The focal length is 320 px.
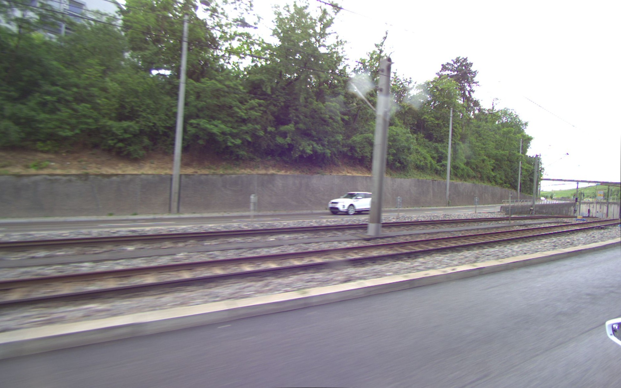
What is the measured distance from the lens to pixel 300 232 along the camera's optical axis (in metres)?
10.7

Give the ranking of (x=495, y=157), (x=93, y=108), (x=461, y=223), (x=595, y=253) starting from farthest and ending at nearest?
(x=495, y=157)
(x=93, y=108)
(x=461, y=223)
(x=595, y=253)

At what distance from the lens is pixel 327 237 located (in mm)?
10645

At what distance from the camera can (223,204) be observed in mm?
21064

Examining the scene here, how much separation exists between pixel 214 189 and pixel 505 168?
5627cm

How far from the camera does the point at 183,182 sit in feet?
64.2

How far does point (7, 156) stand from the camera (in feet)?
54.0

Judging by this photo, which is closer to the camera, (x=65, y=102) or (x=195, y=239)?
(x=195, y=239)

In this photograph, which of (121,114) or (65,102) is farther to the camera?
(121,114)

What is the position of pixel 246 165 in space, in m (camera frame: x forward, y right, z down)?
(23.77, -4.96, -2.26)

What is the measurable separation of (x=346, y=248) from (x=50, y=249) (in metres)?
7.29

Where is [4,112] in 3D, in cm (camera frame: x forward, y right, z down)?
(1588, -1536, -403)

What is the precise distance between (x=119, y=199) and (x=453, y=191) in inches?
1428

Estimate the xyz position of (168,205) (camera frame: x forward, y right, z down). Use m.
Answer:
(19.38, -8.81, 0.54)

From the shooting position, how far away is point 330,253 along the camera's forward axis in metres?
8.75

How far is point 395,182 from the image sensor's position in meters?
32.3

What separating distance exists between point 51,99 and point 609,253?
84.8 feet

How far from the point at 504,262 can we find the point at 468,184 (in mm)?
39878

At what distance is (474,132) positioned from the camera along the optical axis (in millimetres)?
51058

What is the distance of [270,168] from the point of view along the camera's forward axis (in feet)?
80.6

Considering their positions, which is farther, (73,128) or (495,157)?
(495,157)

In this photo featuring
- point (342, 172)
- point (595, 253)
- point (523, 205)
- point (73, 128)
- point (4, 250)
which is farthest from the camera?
point (523, 205)

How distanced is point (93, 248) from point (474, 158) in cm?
5401
